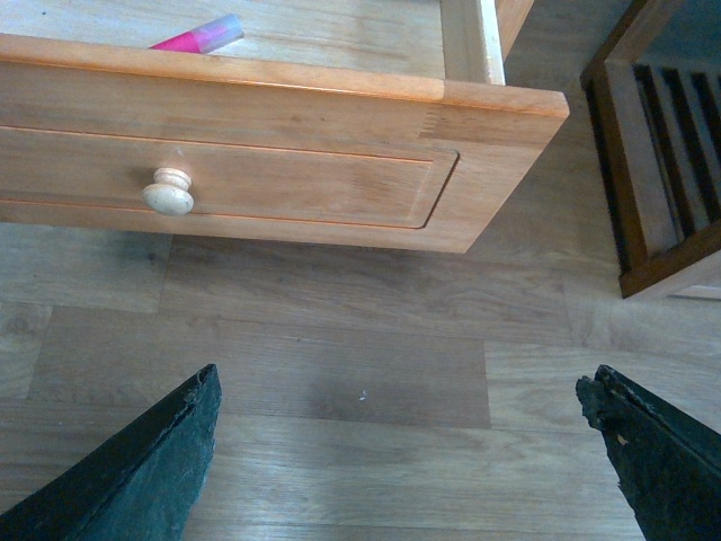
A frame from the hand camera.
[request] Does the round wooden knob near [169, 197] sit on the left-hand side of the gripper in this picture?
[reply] Yes
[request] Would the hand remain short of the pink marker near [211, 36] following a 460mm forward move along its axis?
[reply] No
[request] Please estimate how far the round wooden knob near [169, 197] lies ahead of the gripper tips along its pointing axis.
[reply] 13.9cm
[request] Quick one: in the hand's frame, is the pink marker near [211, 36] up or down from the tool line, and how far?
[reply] Up 5.9cm
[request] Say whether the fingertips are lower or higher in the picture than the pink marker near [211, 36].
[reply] Lower
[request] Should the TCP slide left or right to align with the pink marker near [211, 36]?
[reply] Left
